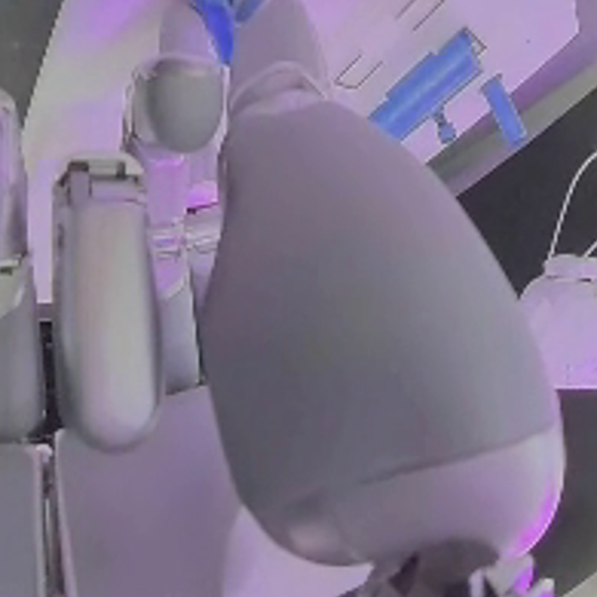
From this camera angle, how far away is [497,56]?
0.820 ft

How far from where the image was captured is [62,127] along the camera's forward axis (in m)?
0.136

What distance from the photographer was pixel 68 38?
0.332ft

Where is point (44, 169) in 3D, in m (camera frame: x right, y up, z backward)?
(-0.109, 0.038, -0.153)

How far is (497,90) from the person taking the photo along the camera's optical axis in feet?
0.877

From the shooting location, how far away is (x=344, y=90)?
0.590ft

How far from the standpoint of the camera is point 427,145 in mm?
341

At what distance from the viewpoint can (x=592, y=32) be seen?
0.327m

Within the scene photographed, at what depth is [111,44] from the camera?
0.111 metres

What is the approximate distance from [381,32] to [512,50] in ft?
0.561

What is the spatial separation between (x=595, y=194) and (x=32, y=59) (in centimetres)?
86.2

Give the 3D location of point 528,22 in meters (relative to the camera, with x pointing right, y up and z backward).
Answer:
(0.163, 0.139, -0.230)

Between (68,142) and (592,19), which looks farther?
(592,19)

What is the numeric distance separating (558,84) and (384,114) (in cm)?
39.8

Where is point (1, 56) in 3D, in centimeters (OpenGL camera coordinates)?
(-9.4, 5.4, -9.8)

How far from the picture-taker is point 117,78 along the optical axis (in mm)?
126

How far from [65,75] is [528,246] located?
33.08 inches

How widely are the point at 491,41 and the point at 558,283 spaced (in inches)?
9.85

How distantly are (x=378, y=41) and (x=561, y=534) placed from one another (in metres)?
1.250
